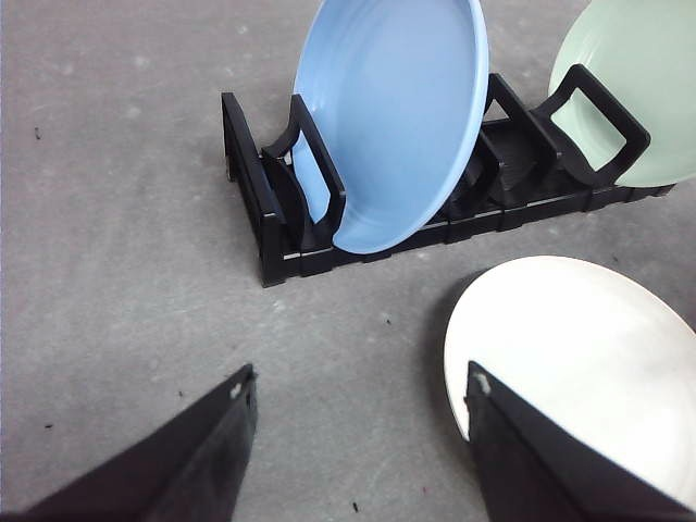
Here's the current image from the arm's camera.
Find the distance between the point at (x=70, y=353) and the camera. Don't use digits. three hundred thirteen millimetres
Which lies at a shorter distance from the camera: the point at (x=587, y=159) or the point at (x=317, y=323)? the point at (x=317, y=323)
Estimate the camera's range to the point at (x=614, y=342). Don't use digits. three hundred seventy-five millimetres
